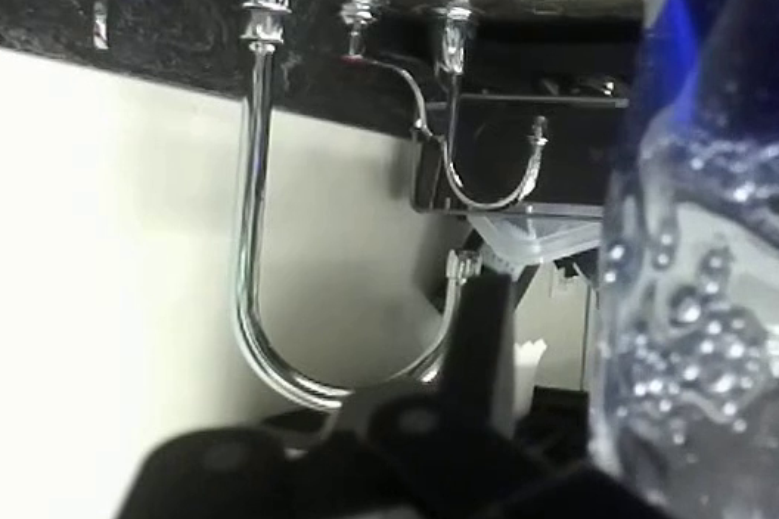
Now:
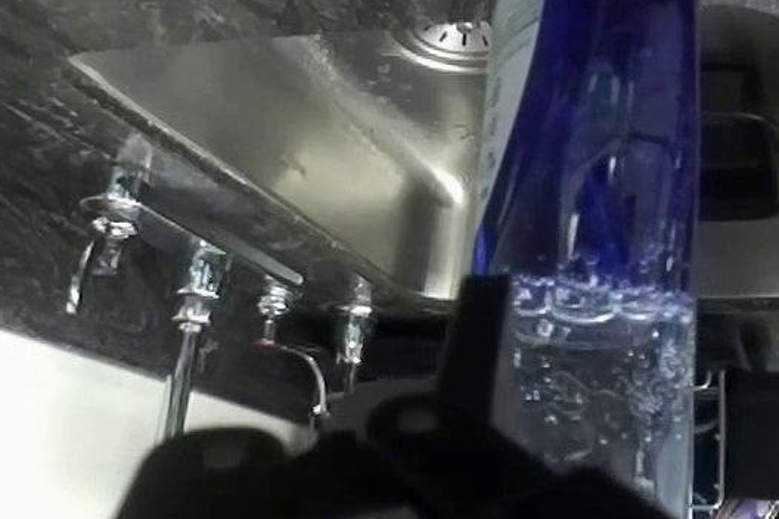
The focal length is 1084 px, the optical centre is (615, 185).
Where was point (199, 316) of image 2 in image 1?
[271, 33]
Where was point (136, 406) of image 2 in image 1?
[217, 131]
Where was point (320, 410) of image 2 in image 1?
[423, 124]
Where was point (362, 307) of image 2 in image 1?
[460, 9]
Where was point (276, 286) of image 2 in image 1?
out of view
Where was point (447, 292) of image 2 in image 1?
out of view
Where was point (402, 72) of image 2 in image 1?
out of view
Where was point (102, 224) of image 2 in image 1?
out of view
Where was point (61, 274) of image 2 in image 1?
out of view
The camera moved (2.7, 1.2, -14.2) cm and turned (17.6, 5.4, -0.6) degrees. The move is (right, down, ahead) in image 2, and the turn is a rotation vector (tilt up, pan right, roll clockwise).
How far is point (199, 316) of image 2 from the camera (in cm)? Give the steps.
Same point in image 1: (271, 33)
Lens distortion: small
Corrected for the turn = (271, 33) rotated by (-17.6, -5.4, 0.6) degrees = (152, 365)
Disparity in y = 365 - 316 = 49 px
Pixels from centre = 365 - 185 = 180 px
Depth = (focal length * move down - pixels from centre * move ahead) / disparity = (1084 * 1.2 - 180 * (-14.2)) / 49 = (1300.8 - (-2556)) / 49 = 3856.8 / 49 = 78.7 cm
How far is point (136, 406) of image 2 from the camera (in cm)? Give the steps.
Same point in image 1: (217, 131)
Lens distortion: small
Corrected for the turn = (217, 131) rotated by (-17.6, -5.4, 0.6) degrees = (79, 470)
Disparity in y = 470 - 406 = 64 px
Pixels from centre = 470 - 185 = 285 px
Depth = (focal length * move down - pixels from centre * move ahead) / disparity = (1084 * 1.2 - 285 * (-14.2)) / 64 = (1300.8 - (-4047)) / 64 = 5347.8 / 64 = 83.6 cm
